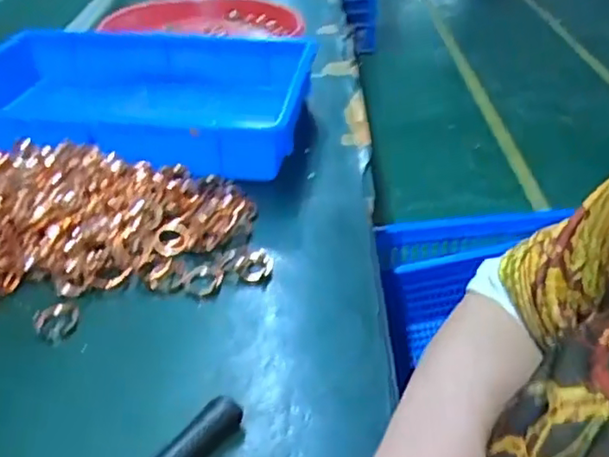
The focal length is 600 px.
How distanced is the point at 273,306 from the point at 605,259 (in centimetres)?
24.0

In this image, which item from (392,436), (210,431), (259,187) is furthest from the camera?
(259,187)

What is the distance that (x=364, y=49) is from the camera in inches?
99.53

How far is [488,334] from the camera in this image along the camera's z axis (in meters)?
0.339

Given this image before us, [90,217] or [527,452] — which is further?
[90,217]

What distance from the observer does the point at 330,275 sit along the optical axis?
470 millimetres

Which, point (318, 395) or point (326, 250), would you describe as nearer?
point (318, 395)

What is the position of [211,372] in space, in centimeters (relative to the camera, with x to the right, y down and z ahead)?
(-6.1, 9.5, 39.9)

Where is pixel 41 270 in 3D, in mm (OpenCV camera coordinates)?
(-198, 32, 462)

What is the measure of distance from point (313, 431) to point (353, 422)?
0.025m

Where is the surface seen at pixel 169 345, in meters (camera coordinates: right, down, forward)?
(-0.092, 0.080, 0.416)

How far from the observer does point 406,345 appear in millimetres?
1021

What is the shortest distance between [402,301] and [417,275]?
0.063m

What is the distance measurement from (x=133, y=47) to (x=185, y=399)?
1.570ft

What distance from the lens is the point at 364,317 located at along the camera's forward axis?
1.421 ft

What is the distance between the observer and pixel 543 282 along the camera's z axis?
314mm

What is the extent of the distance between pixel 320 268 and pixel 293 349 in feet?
0.280

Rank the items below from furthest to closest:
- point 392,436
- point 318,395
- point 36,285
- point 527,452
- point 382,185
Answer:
point 382,185 > point 36,285 > point 318,395 > point 392,436 > point 527,452

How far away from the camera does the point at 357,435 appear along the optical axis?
1.156 feet

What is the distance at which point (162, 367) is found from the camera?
40.0cm

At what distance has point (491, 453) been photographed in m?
0.244

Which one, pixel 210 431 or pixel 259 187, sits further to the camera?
pixel 259 187

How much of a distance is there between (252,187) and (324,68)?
1.016 feet
